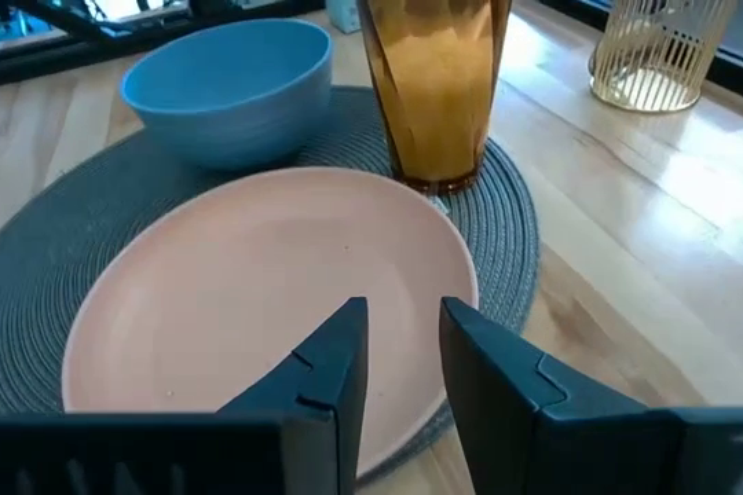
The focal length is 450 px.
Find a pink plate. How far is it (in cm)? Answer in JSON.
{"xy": [300, 238], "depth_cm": 27.8}
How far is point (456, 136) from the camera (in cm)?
26.7
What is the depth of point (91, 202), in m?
0.344
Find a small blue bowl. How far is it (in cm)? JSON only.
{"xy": [227, 91], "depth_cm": 38.1}
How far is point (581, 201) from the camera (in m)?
0.285
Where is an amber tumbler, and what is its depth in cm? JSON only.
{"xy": [432, 39], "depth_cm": 23.0}
